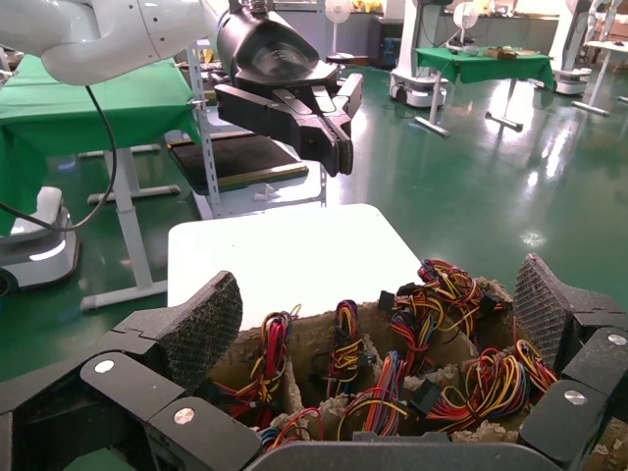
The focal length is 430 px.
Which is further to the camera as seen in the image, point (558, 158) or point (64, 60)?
point (558, 158)

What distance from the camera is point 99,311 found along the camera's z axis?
1.818 m

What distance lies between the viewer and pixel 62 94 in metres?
1.527

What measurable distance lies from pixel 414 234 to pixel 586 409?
228.8 cm

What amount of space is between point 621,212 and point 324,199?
181.0 cm

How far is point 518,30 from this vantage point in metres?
4.777

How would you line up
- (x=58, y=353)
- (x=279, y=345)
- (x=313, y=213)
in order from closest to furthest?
1. (x=279, y=345)
2. (x=313, y=213)
3. (x=58, y=353)

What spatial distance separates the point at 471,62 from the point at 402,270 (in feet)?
9.716

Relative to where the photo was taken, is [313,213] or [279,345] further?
[313,213]

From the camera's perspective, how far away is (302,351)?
481 mm

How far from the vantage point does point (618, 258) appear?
2002 mm

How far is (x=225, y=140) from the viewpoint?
2.235 meters

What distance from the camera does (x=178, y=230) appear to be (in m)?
1.138

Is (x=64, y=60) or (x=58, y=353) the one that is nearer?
(x=64, y=60)

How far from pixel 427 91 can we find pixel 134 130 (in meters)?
3.244

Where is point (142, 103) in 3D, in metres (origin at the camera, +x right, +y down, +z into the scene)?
(-0.556, -0.431, 1.444)

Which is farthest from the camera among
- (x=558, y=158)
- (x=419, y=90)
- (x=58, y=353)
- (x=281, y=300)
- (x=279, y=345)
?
(x=419, y=90)

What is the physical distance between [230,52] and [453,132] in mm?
3475

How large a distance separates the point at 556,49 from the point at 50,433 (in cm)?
573.3

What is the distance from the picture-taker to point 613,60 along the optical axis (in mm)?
5006

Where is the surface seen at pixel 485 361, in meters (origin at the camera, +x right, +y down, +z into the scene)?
(0.185, 0.136, 0.446)

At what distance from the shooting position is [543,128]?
3561mm

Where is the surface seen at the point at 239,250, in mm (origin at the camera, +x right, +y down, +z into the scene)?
(-177, 37, 1051)
